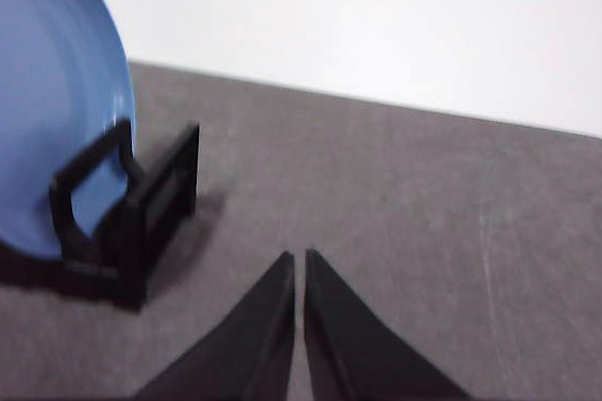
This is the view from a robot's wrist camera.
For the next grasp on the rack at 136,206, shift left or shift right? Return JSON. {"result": "left"}
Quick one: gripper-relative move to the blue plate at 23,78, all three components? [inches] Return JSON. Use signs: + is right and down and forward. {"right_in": -7.0, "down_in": -0.1, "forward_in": 8.2}
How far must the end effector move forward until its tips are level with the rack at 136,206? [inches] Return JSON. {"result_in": 5.5}
